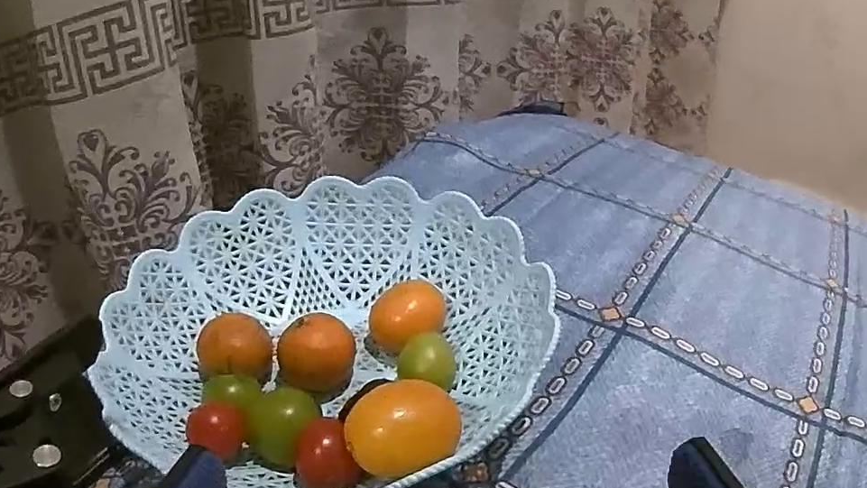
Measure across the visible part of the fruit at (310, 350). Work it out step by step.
Real size ≈ 3.8 cm
Edge pixels: (281, 336), (352, 371)
Apparent size = sqrt((352 - 281)^2 + (371 - 336)^2) = 79 px
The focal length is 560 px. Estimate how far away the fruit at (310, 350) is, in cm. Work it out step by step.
Depth = focal length * real size / apparent size = 560 * 3.8 / 79 = 26.9 cm
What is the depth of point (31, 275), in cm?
33.0
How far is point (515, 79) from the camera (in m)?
0.643
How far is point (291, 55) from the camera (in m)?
0.351
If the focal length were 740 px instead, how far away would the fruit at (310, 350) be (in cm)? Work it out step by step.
Depth = focal length * real size / apparent size = 740 * 3.8 / 79 = 35.6 cm
